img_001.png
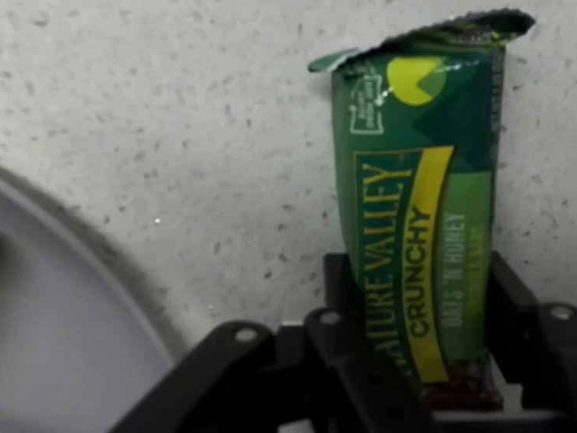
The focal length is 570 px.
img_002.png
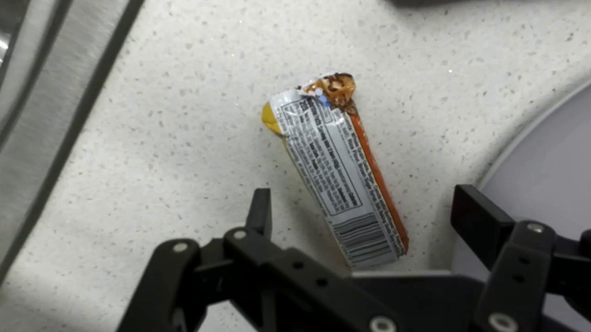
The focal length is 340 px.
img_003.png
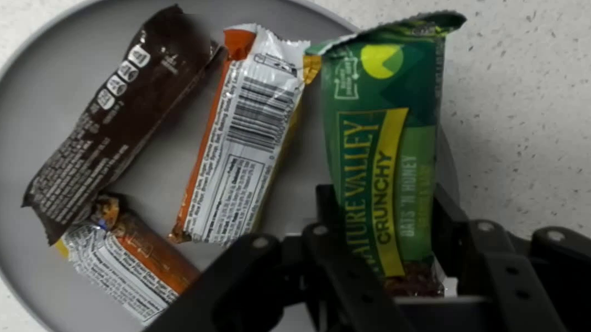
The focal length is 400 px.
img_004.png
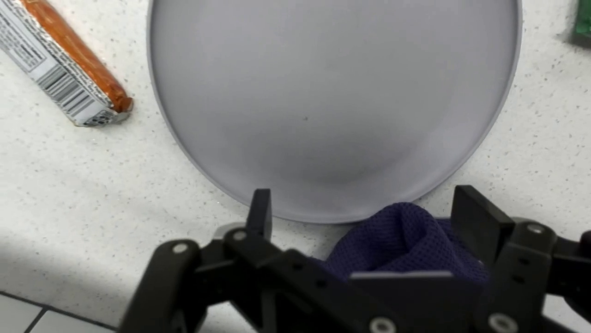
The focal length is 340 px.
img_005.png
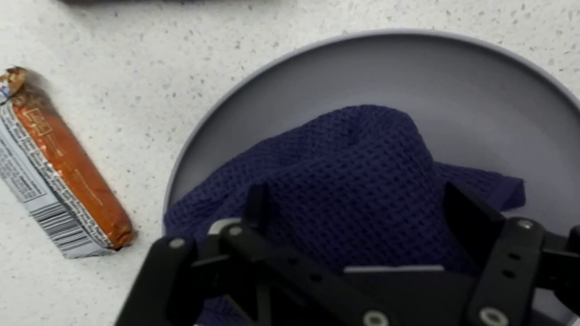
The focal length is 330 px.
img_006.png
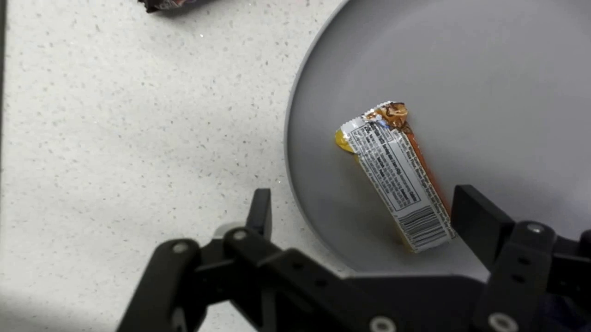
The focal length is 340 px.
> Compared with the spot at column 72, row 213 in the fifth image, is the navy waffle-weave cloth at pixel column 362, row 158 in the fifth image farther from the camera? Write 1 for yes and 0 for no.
0
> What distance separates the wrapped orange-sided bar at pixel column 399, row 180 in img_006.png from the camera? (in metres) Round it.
0.23 m from the camera.
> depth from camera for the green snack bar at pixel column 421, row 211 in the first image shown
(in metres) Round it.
That's 0.14 m.
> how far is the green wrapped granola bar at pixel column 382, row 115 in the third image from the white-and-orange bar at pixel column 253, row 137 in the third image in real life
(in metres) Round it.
Approximately 0.08 m.
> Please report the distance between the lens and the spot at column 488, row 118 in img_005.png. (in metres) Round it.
Approximately 0.18 m.
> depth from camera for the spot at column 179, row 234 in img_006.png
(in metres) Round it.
The spot at column 179, row 234 in img_006.png sits about 0.29 m away.
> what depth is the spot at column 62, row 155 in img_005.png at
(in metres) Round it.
Somewhere near 0.19 m.
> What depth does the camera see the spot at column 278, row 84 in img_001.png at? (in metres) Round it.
The depth is 0.16 m.
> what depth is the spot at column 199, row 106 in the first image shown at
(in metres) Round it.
0.16 m from the camera.
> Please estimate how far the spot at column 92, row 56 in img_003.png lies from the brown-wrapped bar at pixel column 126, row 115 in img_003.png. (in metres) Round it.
I'd say 0.04 m.
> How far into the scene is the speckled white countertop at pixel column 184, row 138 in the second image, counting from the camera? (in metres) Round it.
The camera is 0.20 m from the speckled white countertop at pixel column 184, row 138 in the second image.
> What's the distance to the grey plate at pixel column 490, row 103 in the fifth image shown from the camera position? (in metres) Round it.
Depth: 0.17 m.
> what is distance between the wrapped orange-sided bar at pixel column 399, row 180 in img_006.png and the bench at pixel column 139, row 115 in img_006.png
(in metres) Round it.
They're about 0.19 m apart.
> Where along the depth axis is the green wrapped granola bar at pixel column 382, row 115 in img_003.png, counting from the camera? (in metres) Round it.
0.13 m, roughly.
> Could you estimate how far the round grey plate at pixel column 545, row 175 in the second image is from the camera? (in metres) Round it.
Maybe 0.20 m.
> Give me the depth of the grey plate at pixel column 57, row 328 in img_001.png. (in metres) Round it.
Its depth is about 0.17 m.
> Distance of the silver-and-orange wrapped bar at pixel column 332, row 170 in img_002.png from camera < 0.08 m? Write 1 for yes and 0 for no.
0
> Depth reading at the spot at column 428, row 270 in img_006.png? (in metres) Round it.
About 0.29 m.
